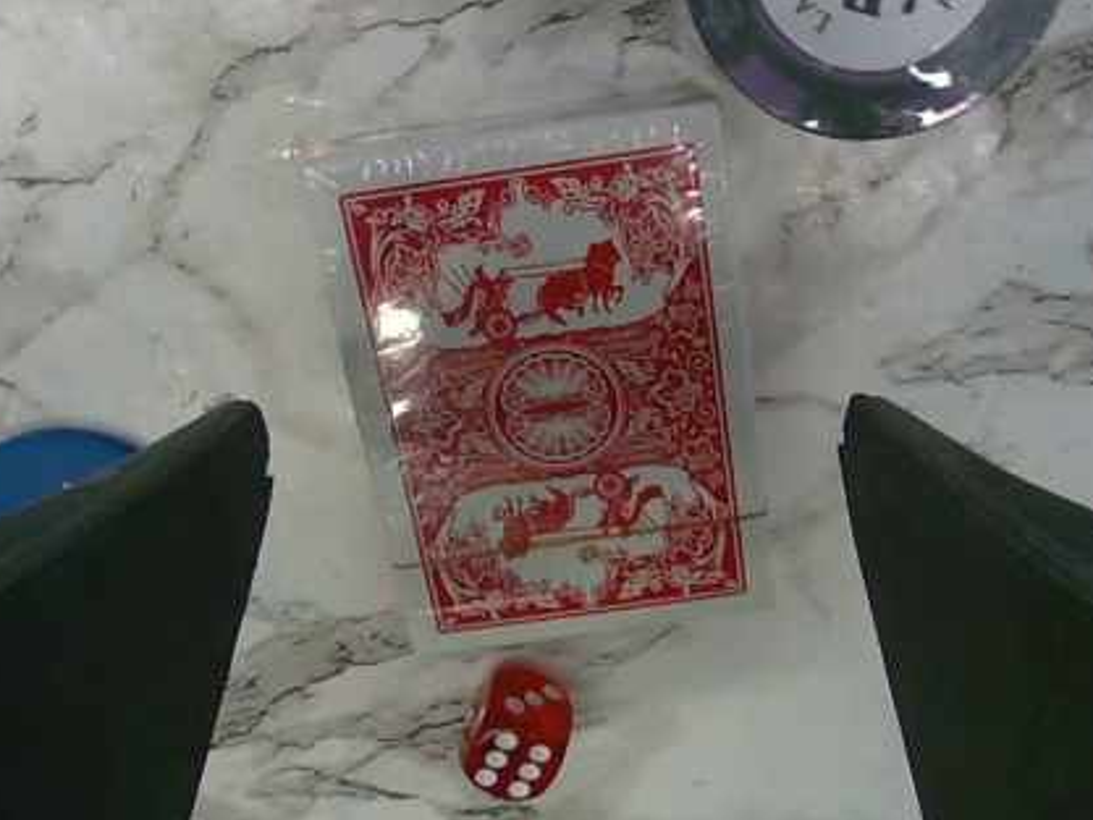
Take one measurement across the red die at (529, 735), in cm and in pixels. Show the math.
True size ≈ 1.8 cm
Edges: (473, 716), (564, 748)
Size in the image = √((564 − 473)² + (748 − 716)²) = 96 px
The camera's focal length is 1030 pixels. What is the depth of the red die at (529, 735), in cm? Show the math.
Depth = focal length × true size ÷ size in the image = 1030 × 1.8 ÷ 96 = 19.3 cm
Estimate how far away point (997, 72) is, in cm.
10.5
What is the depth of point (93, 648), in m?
0.097
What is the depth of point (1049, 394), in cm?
18.9
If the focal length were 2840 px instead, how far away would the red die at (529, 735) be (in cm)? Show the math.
Depth = focal length × true size ÷ size in the image = 2840 × 1.8 ÷ 96 = 53.2 cm
